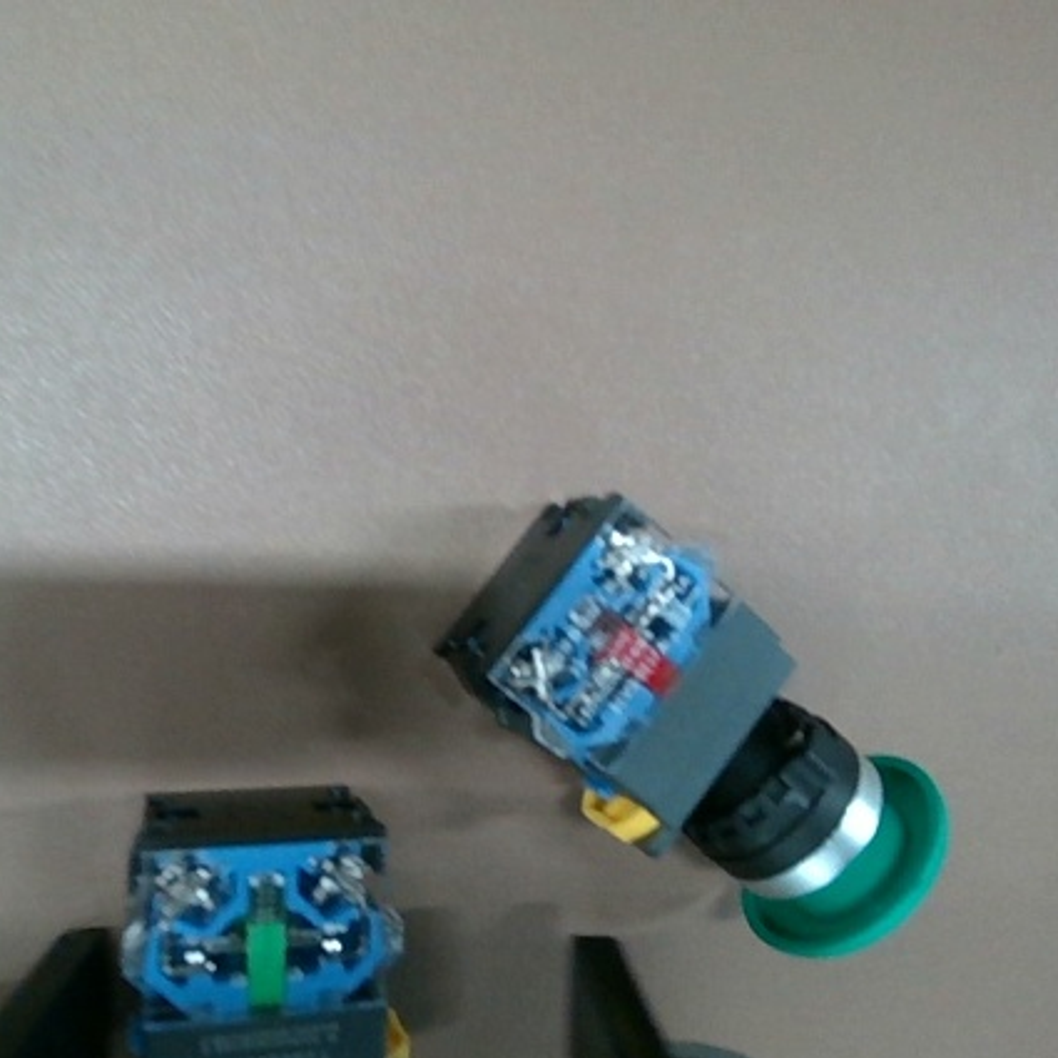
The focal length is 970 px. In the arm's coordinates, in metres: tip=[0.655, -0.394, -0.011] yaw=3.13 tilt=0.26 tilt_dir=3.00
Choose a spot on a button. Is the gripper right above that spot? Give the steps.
Button: pixel (270, 957)
Spot straight below the gripper: (338, 972)
Error right in the image: about -0.014 m
Error up in the image: about 0.022 m
Image right, in the arm's axes = (cos(yaw), sin(yaw)) = (cos(3.13), sin(3.13)) = (-1.000, 0.012)
Image up, in the arm's axes = (-sin(yaw), cos(yaw)) = (-0.012, -1.000)
Move = error right * image right + error up * image up = -0.014 * (-1.000, 0.012) + 0.022 * (-0.012, -1.000) = (0.014, -0.022) m
Target = tip + move = (0.655, -0.394) + (0.014, -0.022) = (0.669, -0.416) m
Length of the move = sqrt(0.014^2 + (-0.022)^2) = 0.026 m
Lined up (within 0.02 m)? 0.026 >= 0.02, so no
